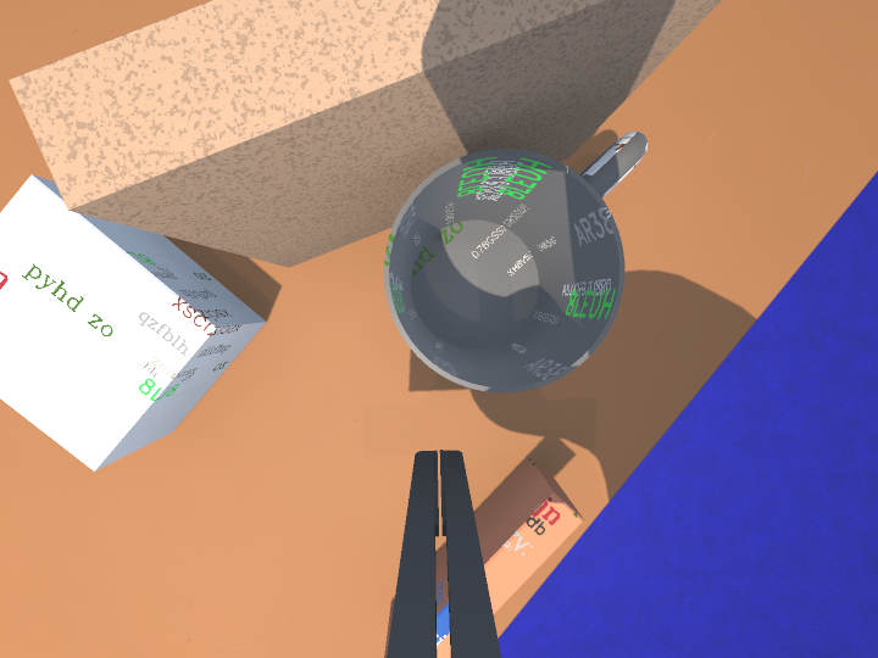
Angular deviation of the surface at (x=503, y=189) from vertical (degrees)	2
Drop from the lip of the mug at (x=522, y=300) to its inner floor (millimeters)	72
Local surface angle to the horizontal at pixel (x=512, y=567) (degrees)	0
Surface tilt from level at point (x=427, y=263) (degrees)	0
